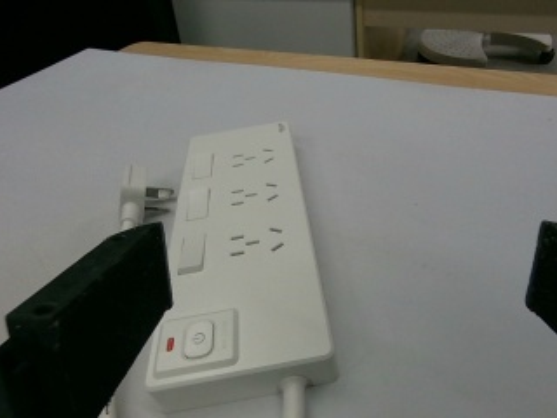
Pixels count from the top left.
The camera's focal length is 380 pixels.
depth at pixel (x=281, y=340) = 17.3 centimetres.
dist pixel (x=314, y=58) to pixel (x=199, y=223) = 37.7 centimetres.
pixel (x=258, y=256) → pixel (x=188, y=89) length = 31.9 centimetres.
depth to pixel (x=338, y=103) = 38.1 centimetres.
pixel (x=188, y=89) or pixel (x=453, y=296) nearer camera = Pixel (x=453, y=296).
distant one of pixel (x=314, y=58), pixel (x=258, y=256) = Pixel (x=314, y=58).
straight-line distance pixel (x=281, y=340) to pixel (x=453, y=296) = 9.8 centimetres.
